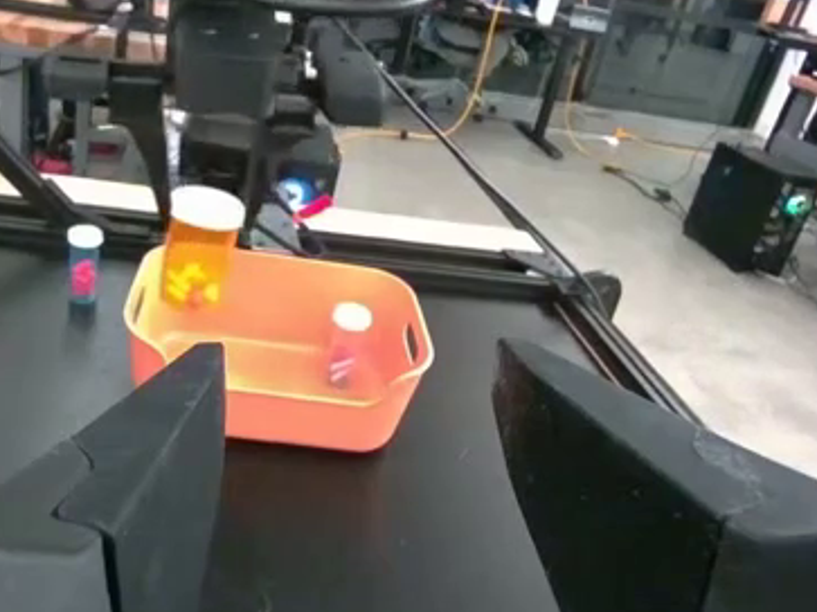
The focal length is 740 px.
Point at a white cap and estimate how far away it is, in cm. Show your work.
Location: (208, 210)
Opposite edges: (173, 203), (244, 214)
Size in pixels = sqrt((244 - 173)**2 + (214 - 203)**2) = 72 px
True size ~ 4.1 cm
Distance from the camera = focal length * true size / size in pixels = 740 * 4.1 / 72 = 42.1 cm
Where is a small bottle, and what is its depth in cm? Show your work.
Location: (82, 237)
Opposite edges: (85, 226), (85, 304)
Size in pixels = 304 - 226 = 78 px
True size ~ 6.5 cm
Distance from the camera = focal length * true size / size in pixels = 740 * 6.5 / 78 = 61.7 cm
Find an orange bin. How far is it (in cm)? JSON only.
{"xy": [268, 322], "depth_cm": 58.2}
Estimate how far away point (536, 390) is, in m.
0.089
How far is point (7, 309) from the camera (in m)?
0.578
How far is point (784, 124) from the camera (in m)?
3.395
